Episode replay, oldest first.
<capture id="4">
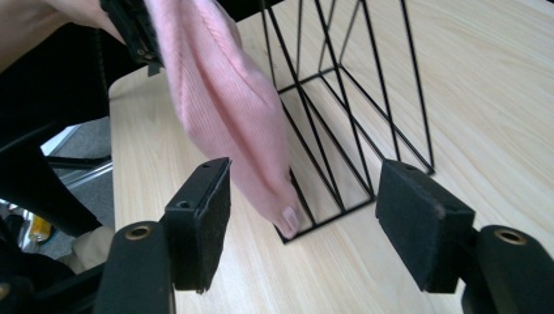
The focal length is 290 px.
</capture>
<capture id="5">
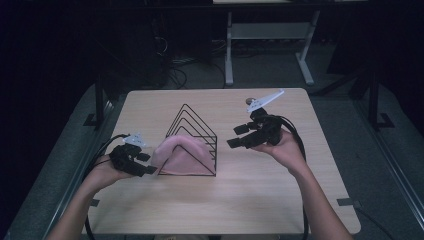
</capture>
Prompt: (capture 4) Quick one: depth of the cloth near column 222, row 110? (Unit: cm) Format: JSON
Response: {"estimate_cm": 17.2}

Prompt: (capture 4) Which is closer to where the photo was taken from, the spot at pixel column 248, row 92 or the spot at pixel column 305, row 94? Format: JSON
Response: {"estimate": "spot at pixel column 248, row 92"}

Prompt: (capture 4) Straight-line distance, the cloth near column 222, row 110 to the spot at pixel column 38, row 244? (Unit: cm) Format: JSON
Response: {"estimate_cm": 145.8}

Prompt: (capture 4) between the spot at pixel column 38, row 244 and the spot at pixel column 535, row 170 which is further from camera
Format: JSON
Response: {"estimate": "spot at pixel column 38, row 244"}

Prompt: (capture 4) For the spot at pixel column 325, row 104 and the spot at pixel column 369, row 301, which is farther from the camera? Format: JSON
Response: {"estimate": "spot at pixel column 325, row 104"}

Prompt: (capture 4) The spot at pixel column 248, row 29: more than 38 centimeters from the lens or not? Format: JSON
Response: {"estimate": true}

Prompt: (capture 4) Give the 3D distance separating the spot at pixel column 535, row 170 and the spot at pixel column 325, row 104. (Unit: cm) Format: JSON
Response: {"estimate_cm": 21.2}

